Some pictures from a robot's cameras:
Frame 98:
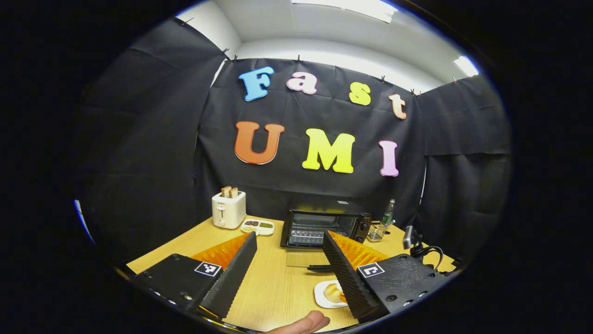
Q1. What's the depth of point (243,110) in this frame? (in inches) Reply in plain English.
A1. From the viewpoint of this photo, point (243,110) is 33.0 in away.

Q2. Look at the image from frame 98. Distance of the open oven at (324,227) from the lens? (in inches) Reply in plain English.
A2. Seen from the camera, the open oven at (324,227) lies at a depth of 23.5 in.

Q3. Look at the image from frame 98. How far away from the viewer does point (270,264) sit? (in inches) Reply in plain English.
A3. Point (270,264) appears at a camera distance of 14.4 in.

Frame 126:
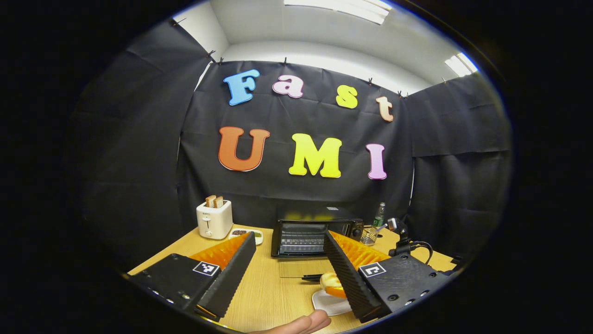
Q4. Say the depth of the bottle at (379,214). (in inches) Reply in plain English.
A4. Judging by eye, the bottle at (379,214) is 25.9 in from the camera.

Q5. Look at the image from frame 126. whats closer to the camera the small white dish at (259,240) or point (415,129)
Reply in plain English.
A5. Weighing the small white dish at (259,240) against point (415,129) for camera distance, the nearer is the small white dish at (259,240).

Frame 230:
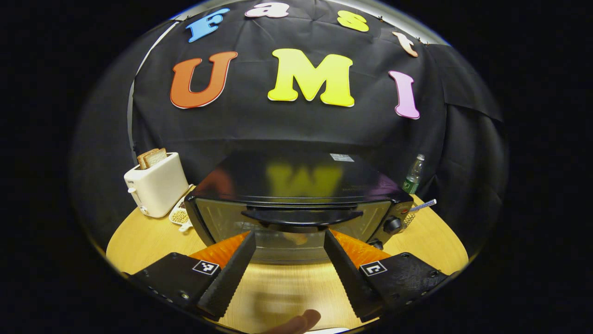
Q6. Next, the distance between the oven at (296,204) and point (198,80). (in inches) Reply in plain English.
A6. The real-world distance between the oven at (296,204) and point (198,80) is approximately 24.1 in.

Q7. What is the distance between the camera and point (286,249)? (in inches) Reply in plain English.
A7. Point (286,249) appears at a camera distance of 7.6 in.

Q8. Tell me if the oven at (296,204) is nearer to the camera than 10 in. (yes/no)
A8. yes

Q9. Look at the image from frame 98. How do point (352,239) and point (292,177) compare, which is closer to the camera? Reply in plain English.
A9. From the camera's viewpoint, the closer of point (352,239) and point (292,177) is point (352,239).

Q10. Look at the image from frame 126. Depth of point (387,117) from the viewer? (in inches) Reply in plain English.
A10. The z-distance from the camera to point (387,117) is 36.9 in.

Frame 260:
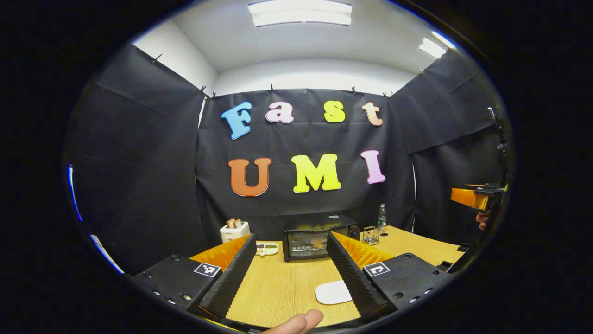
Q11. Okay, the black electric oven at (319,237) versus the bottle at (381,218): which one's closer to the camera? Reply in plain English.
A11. Out of the black electric oven at (319,237) and the bottle at (381,218), closest to the camera is the black electric oven.

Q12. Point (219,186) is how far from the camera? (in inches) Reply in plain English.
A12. Point (219,186) sits 34.8 in from the camera.

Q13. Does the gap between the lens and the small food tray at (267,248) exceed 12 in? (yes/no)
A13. yes

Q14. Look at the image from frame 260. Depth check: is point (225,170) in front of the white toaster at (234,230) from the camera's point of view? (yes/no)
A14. no

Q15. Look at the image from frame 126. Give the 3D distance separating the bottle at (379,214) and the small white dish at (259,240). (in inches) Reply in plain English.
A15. Measured point to point, the bottle at (379,214) and the small white dish at (259,240) are 24.2 in apart.

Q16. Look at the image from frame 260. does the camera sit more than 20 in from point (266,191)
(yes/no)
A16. yes

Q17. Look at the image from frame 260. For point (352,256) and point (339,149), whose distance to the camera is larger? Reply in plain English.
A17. Given point (352,256) and point (339,149), the farther one from the lens is point (339,149).

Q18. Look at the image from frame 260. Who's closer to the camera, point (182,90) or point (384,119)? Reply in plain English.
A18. From the camera's viewpoint, the closer of point (182,90) and point (384,119) is point (182,90).

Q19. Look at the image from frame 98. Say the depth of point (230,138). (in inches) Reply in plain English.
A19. Seen from the camera, point (230,138) lies at a depth of 32.4 in.

